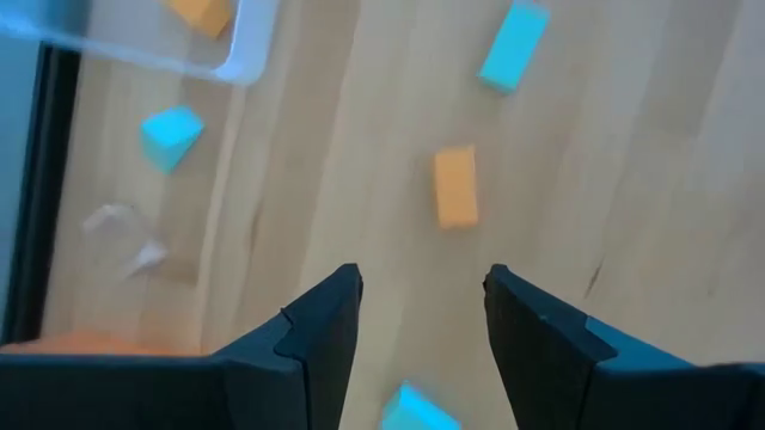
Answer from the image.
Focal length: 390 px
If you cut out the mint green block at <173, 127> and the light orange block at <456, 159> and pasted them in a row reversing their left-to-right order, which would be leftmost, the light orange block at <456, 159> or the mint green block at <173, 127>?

the light orange block

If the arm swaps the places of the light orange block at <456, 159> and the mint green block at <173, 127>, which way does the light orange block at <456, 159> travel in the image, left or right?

left

